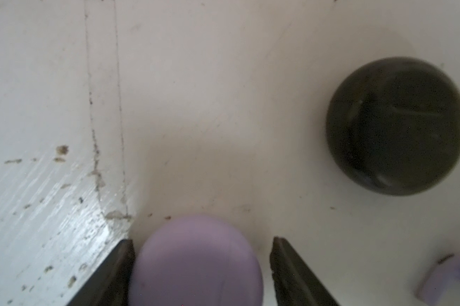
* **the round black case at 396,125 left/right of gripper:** right
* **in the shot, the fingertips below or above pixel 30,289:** above
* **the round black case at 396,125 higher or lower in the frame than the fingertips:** higher
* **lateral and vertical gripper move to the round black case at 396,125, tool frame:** right: 70 mm; up: 47 mm
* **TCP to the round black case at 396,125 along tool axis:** 13 mm
